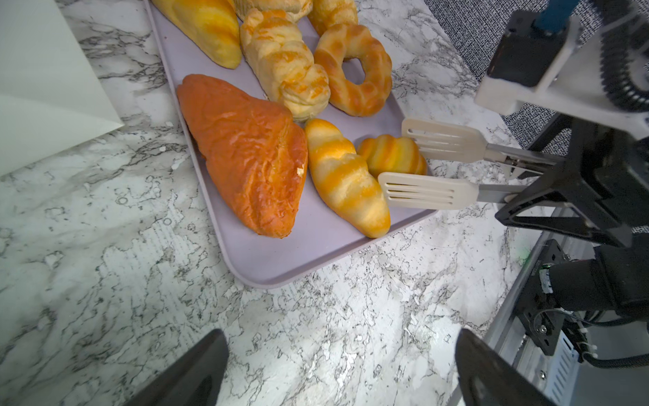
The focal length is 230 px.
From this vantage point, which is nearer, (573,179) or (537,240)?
(573,179)

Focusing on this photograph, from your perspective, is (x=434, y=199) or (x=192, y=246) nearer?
(x=192, y=246)

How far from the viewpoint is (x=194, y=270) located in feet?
0.583

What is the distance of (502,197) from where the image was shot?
0.646 feet

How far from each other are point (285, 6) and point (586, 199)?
310 millimetres

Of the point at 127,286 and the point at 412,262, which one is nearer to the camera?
the point at 127,286

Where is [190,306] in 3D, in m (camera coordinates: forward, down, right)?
(0.169, 0.068, -0.093)

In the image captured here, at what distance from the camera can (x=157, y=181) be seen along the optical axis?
190mm

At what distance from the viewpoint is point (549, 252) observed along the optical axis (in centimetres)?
36.7

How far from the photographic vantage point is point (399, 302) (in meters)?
0.234

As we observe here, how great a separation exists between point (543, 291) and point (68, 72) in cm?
53.2

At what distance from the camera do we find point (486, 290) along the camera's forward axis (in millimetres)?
291

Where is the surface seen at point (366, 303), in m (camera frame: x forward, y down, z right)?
(0.220, 0.090, 0.041)

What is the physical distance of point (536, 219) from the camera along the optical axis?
0.181 meters

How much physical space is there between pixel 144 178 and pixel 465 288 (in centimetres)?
34.3

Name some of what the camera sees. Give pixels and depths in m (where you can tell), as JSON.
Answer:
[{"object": "small croissant", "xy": [391, 155], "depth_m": 0.246}, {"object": "ring", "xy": [352, 69]}, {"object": "braided loaf", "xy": [284, 62], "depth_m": 0.227}, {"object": "lilac tray", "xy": [284, 261], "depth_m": 0.202}]

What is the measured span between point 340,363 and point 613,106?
0.779 feet

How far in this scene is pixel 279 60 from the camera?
0.227 metres
